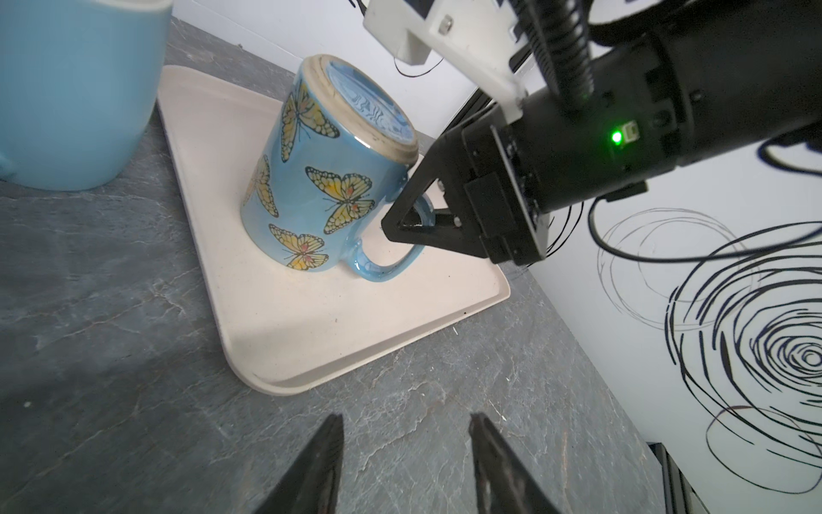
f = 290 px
Q: Horizontally, does moving the gripper right lead away from the butterfly mug at column 311, row 177?
A: yes
Q: Is the gripper on the left-hand side of the beige tray at column 356, row 333?
A: no
Q: Moving the beige tray at column 356, row 333 toward the butterfly mug at column 311, row 177: up or down, as seen in the picture?
A: up
